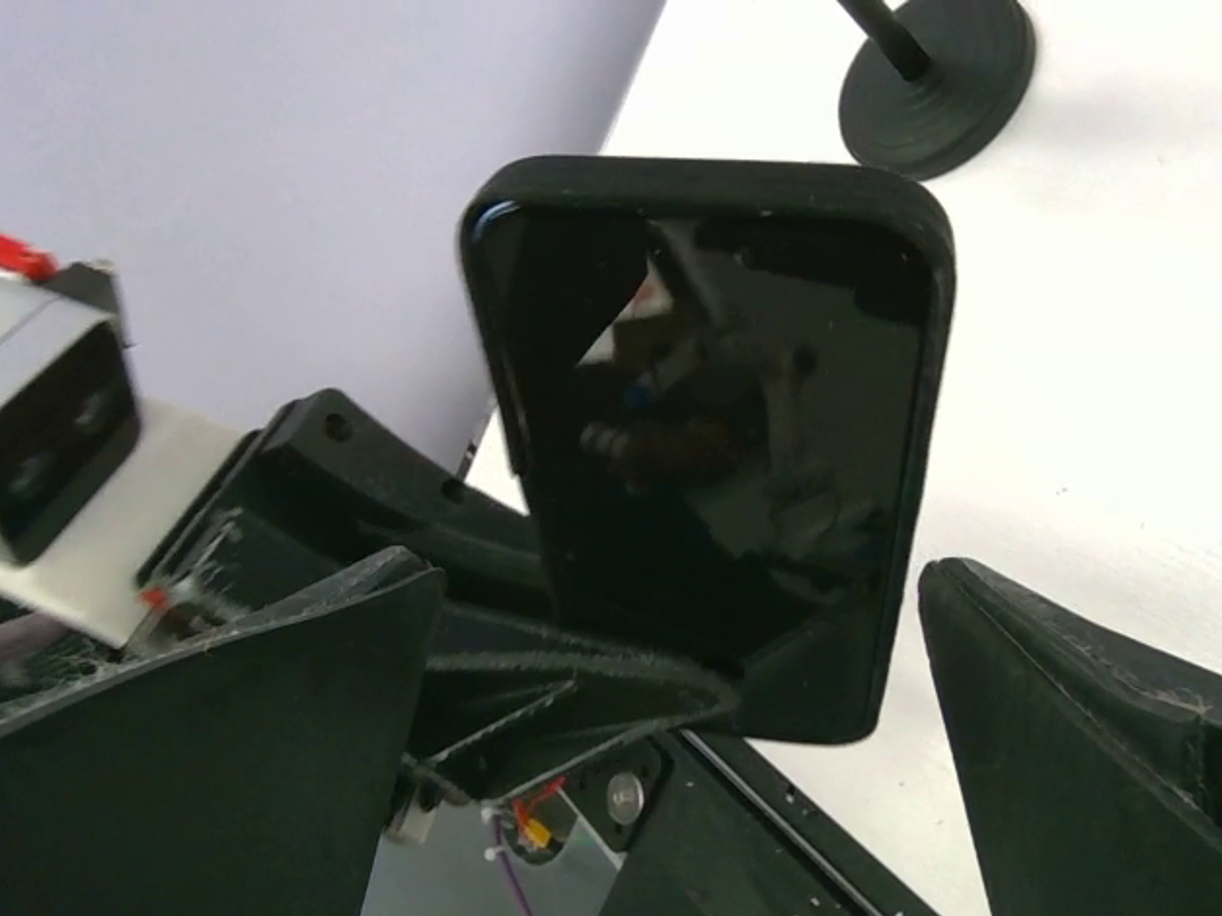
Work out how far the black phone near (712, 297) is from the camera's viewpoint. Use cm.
About 12.4 centimetres.
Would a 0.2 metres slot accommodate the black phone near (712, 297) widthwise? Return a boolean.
True
